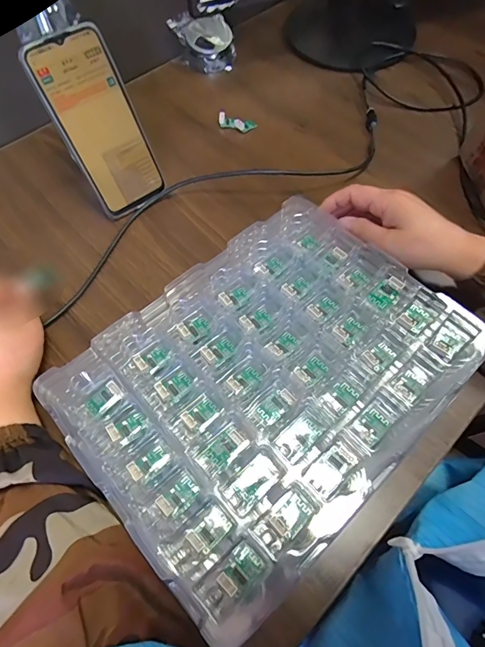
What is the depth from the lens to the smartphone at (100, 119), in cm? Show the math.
Edges: (54, 31), (141, 205)
Physical size across the view ~ 19.5 cm
Size in pixels = sqrt((141 - 54)**2 + (205 - 31)**2) = 195 px
Focal length ~ 400 px
Depth = focal length * physical size / size in pixels = 400 * 19.5 / 195 = 40.0 cm
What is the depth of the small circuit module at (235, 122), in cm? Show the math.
Edges: (218, 115), (257, 127)
Physical size across the view ~ 5.2 cm
Size in pixels = sqrt((257 - 218)**2 + (127 - 115)**2) = 41 px
Depth = focal length * physical size / size in pixels = 400 * 5.2 / 41 = 50.7 cm
